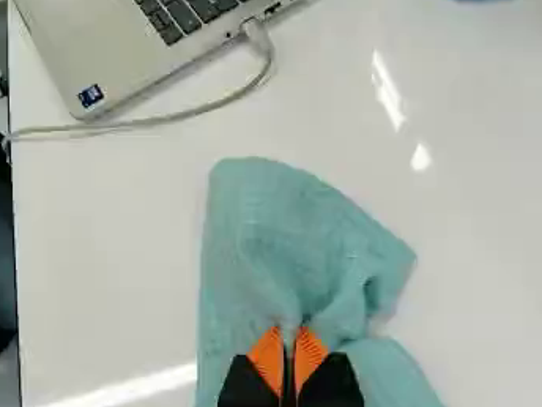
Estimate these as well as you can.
[request] camera to the glossy white table at [539, 341] longer than camera to the open laptop at [120, 3]? True or false?
[reply] false
[request] camera to the green towel at [287, 224] longer than camera to the surface at [290, 134]? True or false?
[reply] false
[request] camera to the surface at [471, 163] longer than camera to the surface at [224, 322]? True or false?
[reply] true
